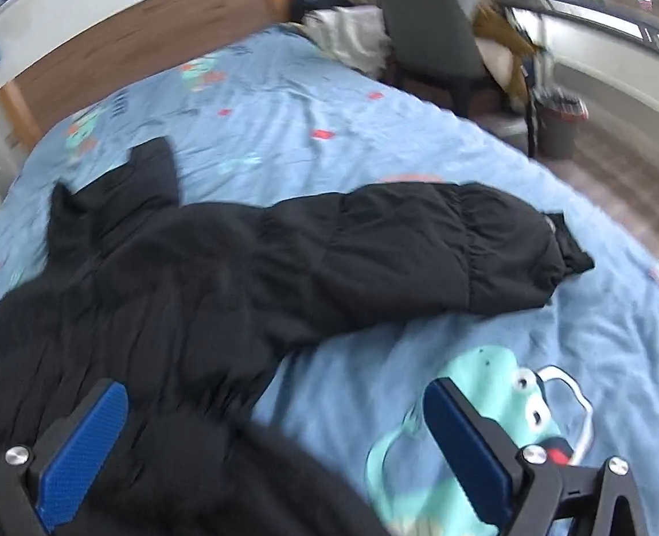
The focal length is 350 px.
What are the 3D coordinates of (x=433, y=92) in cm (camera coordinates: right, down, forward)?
(41.9, -66.6, 119.8)

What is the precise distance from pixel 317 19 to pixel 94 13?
3.420 ft

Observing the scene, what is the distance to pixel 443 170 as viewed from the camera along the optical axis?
48.6 centimetres

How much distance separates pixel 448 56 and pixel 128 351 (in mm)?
1234

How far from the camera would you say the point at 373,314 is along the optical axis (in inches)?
11.57

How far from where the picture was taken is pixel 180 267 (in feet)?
1.242

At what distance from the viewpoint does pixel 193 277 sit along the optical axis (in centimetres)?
36.0

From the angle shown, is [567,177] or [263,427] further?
[567,177]

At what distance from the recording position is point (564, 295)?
0.984 feet

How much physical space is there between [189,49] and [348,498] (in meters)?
1.742

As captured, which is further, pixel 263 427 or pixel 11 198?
pixel 11 198

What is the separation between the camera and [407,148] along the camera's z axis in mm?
551

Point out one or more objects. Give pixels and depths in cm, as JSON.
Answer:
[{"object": "grey chair", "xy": [430, 22], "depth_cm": 94.9}]

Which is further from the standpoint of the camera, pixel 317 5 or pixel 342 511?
pixel 317 5

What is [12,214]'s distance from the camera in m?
0.854

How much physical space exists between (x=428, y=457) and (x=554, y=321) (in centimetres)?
17.6

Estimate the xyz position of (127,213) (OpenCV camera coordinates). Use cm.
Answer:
(-30.7, -8.6, 47.3)

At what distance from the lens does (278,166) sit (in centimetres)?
58.0
